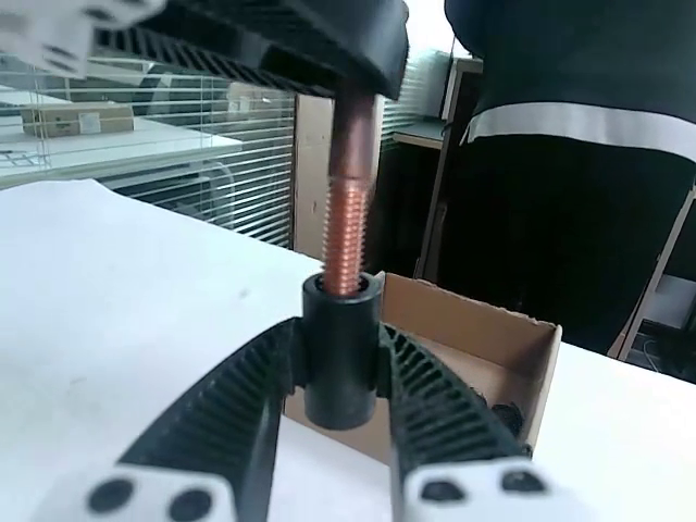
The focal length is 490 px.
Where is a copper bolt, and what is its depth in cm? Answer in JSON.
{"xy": [353, 108], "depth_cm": 11.6}
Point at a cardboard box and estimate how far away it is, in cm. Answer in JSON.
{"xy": [501, 350], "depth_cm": 40.3}
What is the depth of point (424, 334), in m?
0.432
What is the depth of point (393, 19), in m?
0.100
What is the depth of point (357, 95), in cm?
11.5
